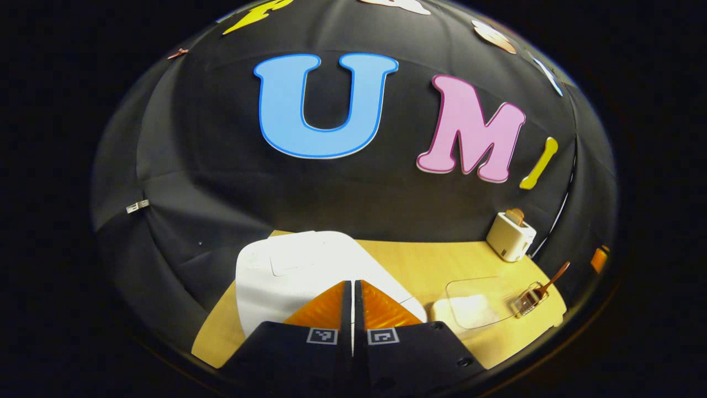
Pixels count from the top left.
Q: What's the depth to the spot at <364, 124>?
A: 360 millimetres
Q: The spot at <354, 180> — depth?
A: 455 millimetres
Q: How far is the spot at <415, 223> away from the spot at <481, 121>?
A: 417 millimetres
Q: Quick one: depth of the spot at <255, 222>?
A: 561 millimetres
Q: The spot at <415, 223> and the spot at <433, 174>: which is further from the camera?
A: the spot at <415, 223>
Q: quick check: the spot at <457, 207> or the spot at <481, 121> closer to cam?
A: the spot at <481, 121>
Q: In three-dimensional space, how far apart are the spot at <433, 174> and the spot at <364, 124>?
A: 237 millimetres
